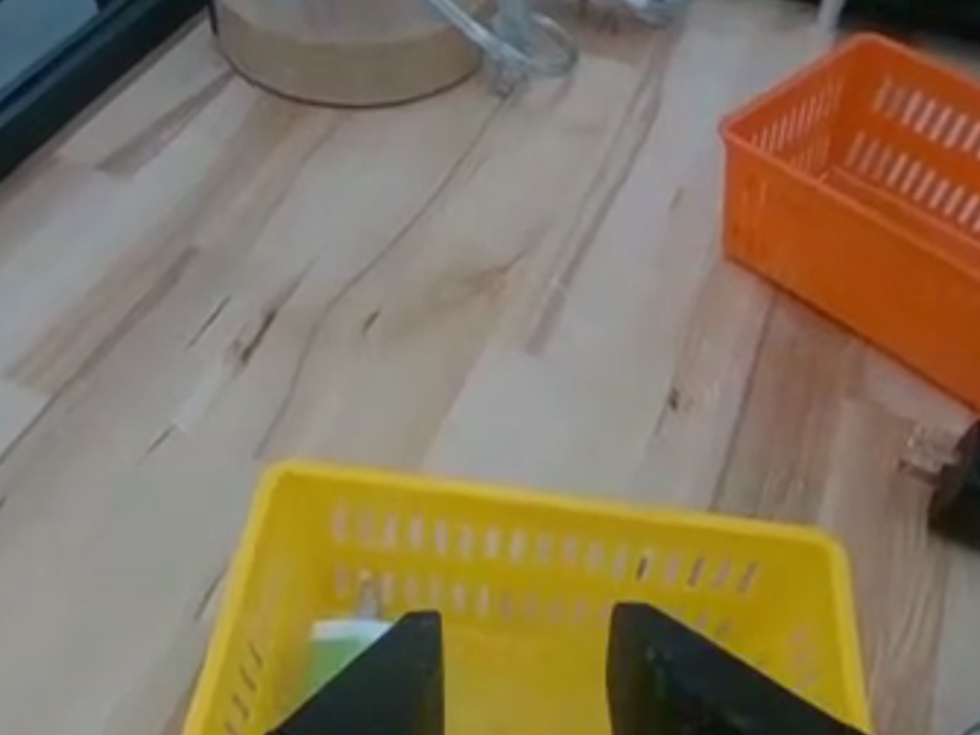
The orange tray located at (958,224) lies ahead of the gripper tips, along the gripper axis, by 13 inches.
Aligning the claw with the orange tray located at (958,224) in the tool frame takes 8 inches to the right and 1 inch up.
The gap between the jaw tips and the yellow tray located at (516,560) is about 6 inches.
